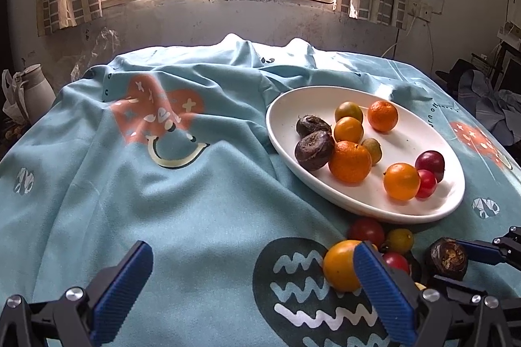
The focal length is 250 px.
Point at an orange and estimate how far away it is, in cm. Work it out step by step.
Position in the image: (349, 164)
Edges: (342, 182), (358, 144)
Span in the image = sqrt((358 - 342)^2 + (182 - 144)^2) = 41 px
Real span: about 3.9 cm
Depth = focal length * real span / span in the image = 250 * 3.9 / 41 = 23.8 cm
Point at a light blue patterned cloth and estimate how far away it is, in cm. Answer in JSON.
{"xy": [237, 341], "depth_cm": 13.4}
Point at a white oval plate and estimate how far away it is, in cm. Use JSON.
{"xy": [413, 136], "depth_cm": 31.1}
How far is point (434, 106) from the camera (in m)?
0.384
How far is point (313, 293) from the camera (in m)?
0.163
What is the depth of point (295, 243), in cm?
18.8
